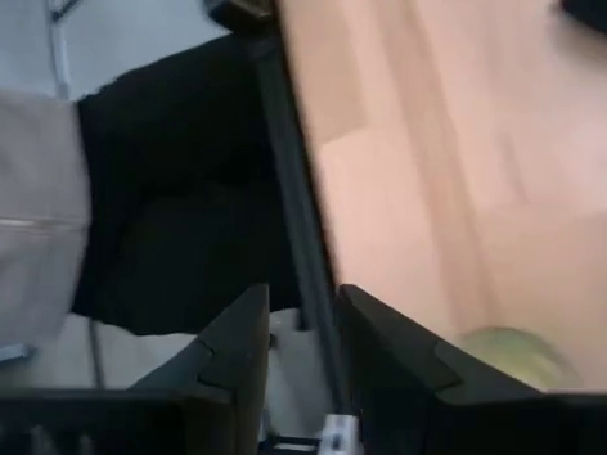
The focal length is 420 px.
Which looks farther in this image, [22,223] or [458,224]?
[22,223]

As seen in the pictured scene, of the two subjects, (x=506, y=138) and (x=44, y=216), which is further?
(x=44, y=216)

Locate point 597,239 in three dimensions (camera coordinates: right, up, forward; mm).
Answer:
(148, -6, 223)

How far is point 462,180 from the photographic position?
25.6cm

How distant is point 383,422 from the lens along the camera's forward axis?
78 millimetres

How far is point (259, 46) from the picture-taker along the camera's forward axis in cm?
32.3

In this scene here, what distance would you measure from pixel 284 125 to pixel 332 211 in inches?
2.98

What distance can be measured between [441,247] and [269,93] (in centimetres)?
17.1

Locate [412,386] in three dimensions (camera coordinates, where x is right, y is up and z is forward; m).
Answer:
(0.017, -0.025, 0.066)

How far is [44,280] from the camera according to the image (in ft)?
1.62

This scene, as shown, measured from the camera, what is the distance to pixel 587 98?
225 millimetres

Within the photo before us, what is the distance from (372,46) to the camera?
0.28 m

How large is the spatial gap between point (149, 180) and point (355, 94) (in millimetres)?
371

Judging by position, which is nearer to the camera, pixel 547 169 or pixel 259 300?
pixel 259 300

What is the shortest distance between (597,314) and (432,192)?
0.10 metres

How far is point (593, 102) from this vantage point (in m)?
0.22

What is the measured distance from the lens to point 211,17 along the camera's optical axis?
29.7cm

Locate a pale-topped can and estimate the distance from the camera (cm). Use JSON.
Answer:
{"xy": [508, 351], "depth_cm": 23.3}
